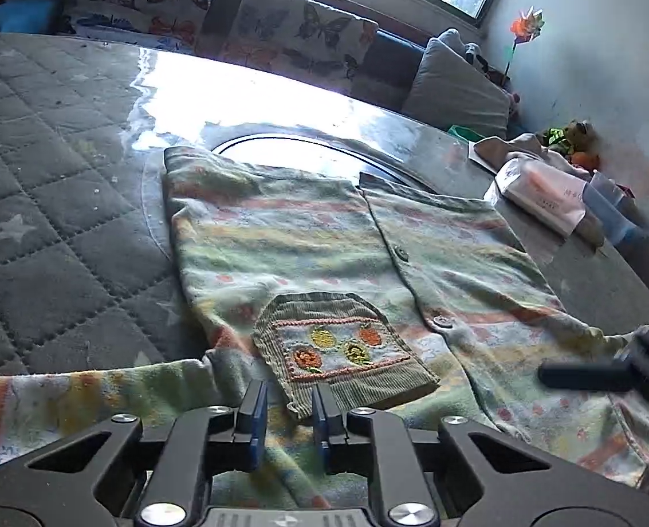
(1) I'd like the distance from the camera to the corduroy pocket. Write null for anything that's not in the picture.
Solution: 209 mm
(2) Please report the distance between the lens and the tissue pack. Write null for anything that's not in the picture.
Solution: 525 mm
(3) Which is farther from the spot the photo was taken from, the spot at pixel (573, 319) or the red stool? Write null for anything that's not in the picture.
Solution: null
